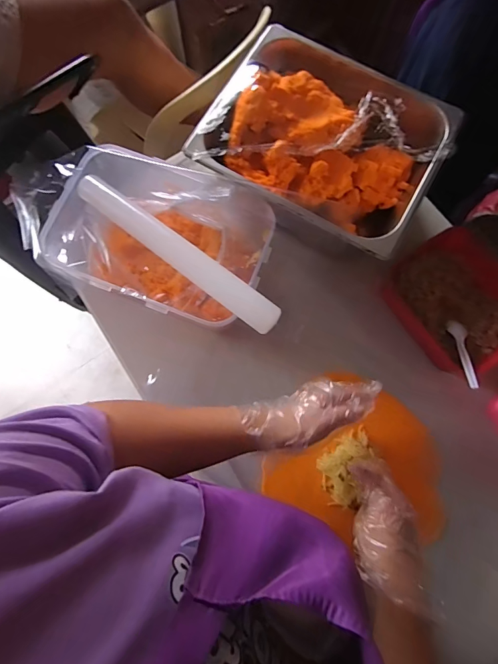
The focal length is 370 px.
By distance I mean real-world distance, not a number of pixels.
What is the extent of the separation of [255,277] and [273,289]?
93 millimetres

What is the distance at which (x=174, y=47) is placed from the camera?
4.208 feet

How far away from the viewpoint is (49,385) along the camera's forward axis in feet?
4.41

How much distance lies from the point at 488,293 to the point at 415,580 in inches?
17.32

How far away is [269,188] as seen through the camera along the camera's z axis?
0.53 meters

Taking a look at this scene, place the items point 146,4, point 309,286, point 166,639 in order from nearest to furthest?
point 166,639
point 309,286
point 146,4

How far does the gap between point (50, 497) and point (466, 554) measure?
62.4cm

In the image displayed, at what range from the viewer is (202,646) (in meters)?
0.20

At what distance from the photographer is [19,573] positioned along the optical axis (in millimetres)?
168

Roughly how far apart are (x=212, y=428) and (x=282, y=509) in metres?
0.11

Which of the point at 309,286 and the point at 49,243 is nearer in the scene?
the point at 49,243

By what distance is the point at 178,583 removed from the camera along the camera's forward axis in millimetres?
220

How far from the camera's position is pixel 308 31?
1.36 m

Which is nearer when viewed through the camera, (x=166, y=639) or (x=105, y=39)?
(x=166, y=639)

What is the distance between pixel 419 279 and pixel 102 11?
0.70 metres

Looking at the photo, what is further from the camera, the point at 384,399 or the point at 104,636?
the point at 384,399

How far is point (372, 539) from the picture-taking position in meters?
0.41

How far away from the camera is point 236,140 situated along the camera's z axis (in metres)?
0.53

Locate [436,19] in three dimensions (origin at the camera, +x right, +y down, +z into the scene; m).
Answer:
(0.342, -0.573, 0.656)

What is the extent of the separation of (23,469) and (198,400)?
1.298 ft

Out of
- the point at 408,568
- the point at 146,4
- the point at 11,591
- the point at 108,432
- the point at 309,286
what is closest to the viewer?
the point at 11,591

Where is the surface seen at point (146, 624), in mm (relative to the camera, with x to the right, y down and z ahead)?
(-51, 143, 191)

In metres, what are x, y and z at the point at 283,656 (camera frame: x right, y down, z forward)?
(0.022, 0.209, 0.253)
